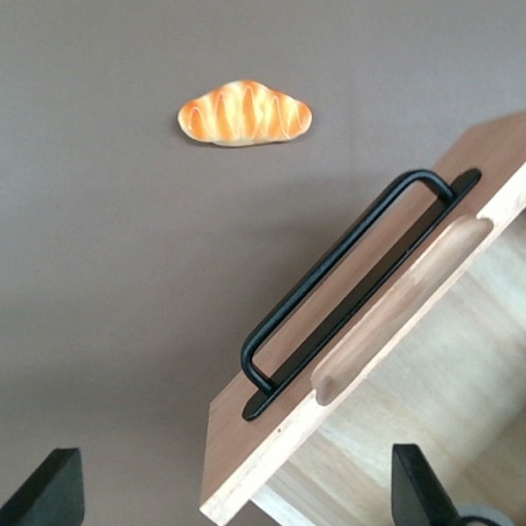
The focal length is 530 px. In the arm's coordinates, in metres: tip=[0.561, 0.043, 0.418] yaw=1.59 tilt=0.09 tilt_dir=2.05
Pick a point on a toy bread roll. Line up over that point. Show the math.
Toy bread roll: at (239, 114)
Spot straight below the gripper: (227, 263)
Offset right in the image ≈ 0.015 m
Offset up in the image ≈ 0.152 m
Image right, in the arm's axes = (cos(yaw), sin(yaw)) = (cos(1.59), sin(1.59)) = (-0.019, 1.000)
Image up, in the arm's axes = (-sin(yaw), cos(yaw)) = (-1.000, -0.019)
Move = offset right * image right + offset up * image up = 0.015 * (-0.019, 1.000) + 0.152 * (-1.000, -0.019) = (-0.152, 0.012) m
Goal = tip + move = (0.561, 0.043) + (-0.152, 0.012) = (0.409, 0.055) m
Distance to move = sqrt((-0.152)^2 + 0.012^2) = 0.152 m
Lined up already (within 0.02 m)? 0.152 >= 0.02, so no
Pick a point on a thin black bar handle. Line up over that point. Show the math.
Thin black bar handle: at (438, 186)
Spot straight below the gripper: (227, 263)
Offset right in the image ≈ 0.125 m
Offset up in the image ≈ 0.077 m
Image right, in the arm's axes = (cos(yaw), sin(yaw)) = (cos(1.59), sin(1.59)) = (-0.019, 1.000)
Image up, in the arm's axes = (-sin(yaw), cos(yaw)) = (-1.000, -0.019)
Move = offset right * image right + offset up * image up = 0.125 * (-0.019, 1.000) + 0.077 * (-1.000, -0.019) = (-0.079, 0.124) m
Goal = tip + move = (0.561, 0.043) + (-0.079, 0.124) = (0.482, 0.167) m
Distance to move = sqrt((-0.079)^2 + 0.124^2) = 0.147 m
Lined up already (within 0.02 m)? 0.147 >= 0.02, so no
